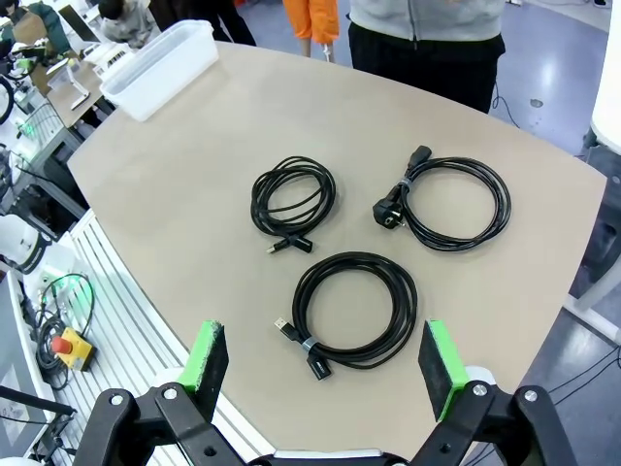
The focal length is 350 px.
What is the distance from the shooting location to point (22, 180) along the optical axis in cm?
140.1

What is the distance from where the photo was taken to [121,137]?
2.710 ft

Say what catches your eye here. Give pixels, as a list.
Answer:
- banded cable (354, 260)

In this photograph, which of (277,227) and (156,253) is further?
(156,253)

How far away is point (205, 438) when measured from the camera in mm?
87

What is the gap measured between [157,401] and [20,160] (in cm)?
204.1

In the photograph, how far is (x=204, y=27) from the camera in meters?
0.773

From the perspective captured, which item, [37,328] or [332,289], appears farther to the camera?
[37,328]

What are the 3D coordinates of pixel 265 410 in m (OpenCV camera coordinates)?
(-0.059, 0.212, 0.404)

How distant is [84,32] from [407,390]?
2.332 meters

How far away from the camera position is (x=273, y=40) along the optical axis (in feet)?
8.618

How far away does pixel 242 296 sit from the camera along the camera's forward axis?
1.615 ft

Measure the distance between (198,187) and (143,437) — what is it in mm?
577

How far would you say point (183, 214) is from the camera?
1.993 feet

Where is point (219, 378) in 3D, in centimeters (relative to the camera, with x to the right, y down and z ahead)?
(-3.9, 5.8, 13.9)

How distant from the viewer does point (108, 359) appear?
0.677 m

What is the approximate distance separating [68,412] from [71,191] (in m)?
1.828
